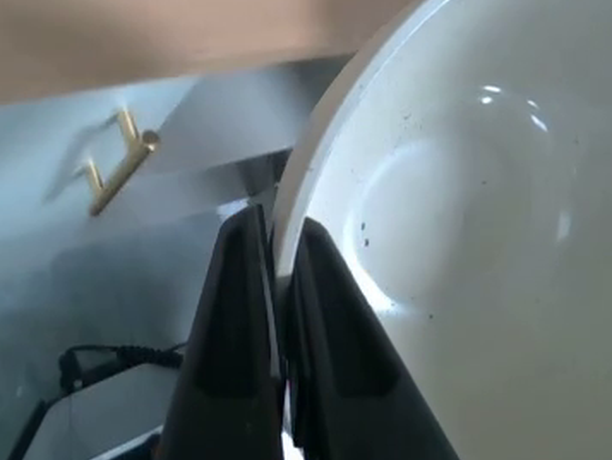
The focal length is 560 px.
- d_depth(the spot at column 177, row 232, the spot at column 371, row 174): 83.6 centimeters
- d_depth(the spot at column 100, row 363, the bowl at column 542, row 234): 54.9 centimeters
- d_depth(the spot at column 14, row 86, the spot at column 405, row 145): 2.6 centimeters
